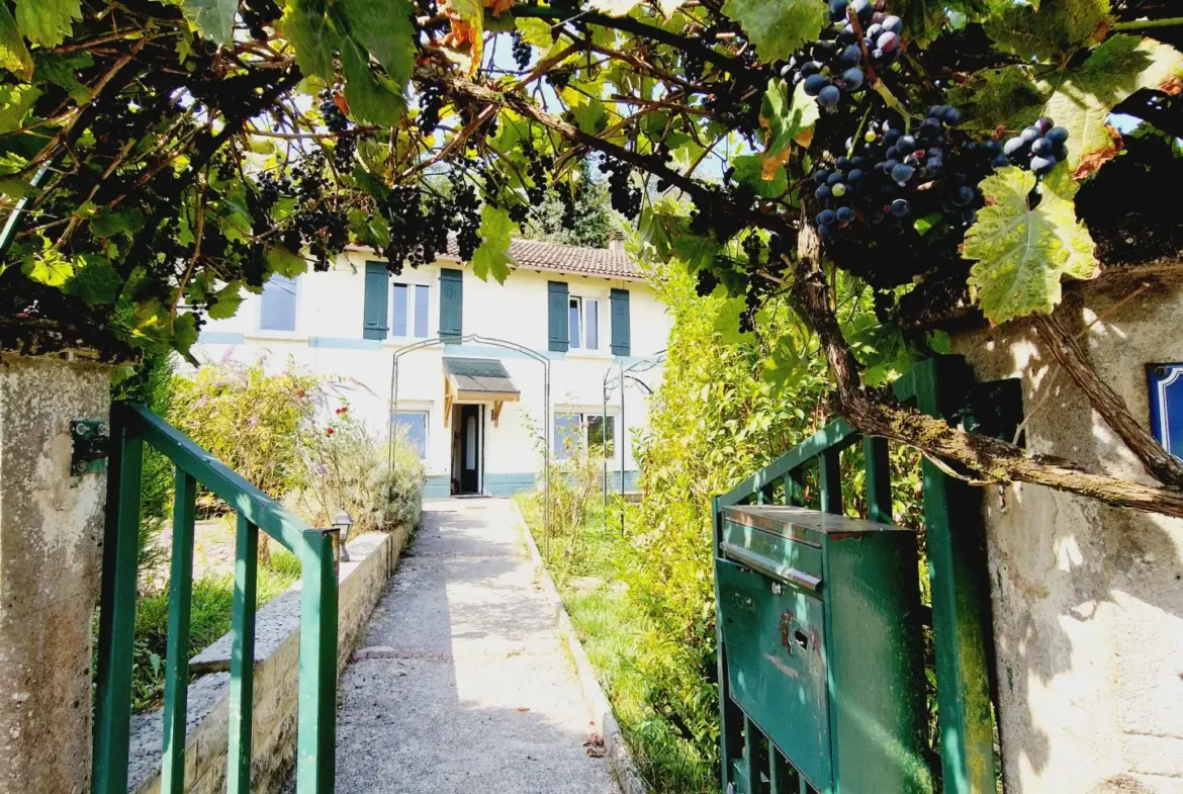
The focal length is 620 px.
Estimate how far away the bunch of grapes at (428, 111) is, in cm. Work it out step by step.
Edge pixels: (435, 87), (424, 135)
Real size ≈ 13.9 cm
Apparent size = √((435 − 424)² + (135 − 87)²) = 49 px
Distance = focal length × real size / apparent size = 620 × 13.9 / 49 = 175.9 cm
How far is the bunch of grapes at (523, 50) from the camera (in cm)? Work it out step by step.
Edge pixels: (519, 34), (519, 71)
Real size ≈ 11.3 cm
Apparent size = 71 − 34 = 37 px
Distance = focal length × real size / apparent size = 620 × 11.3 / 37 = 189.4 cm
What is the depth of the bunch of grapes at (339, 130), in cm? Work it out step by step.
Edge pixels: (331, 94), (349, 172)
Real size ≈ 26.2 cm
Apparent size = √((349 − 331)² + (172 − 94)²) = 80 px
Distance = focal length × real size / apparent size = 620 × 26.2 / 80 = 203.1 cm
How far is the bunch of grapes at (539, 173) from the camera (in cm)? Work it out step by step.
Edge pixels: (530, 140), (538, 206)
Real size ≈ 23.6 cm
Apparent size = √((538 − 530)² + (206 − 140)²) = 66 px
Distance = focal length × real size / apparent size = 620 × 23.6 / 66 = 221.7 cm
